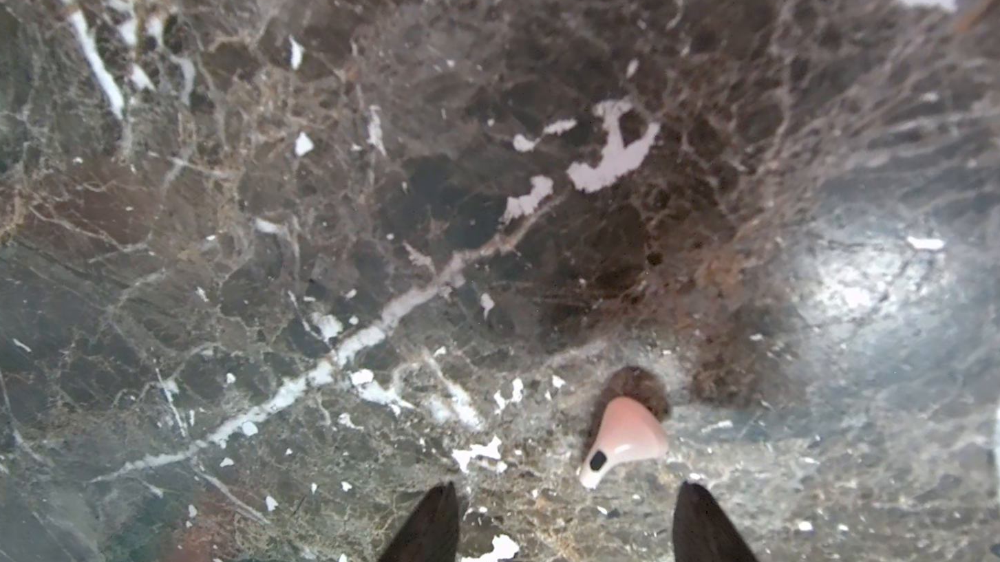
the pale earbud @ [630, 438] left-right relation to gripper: right
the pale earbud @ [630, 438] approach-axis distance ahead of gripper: 1.5 cm
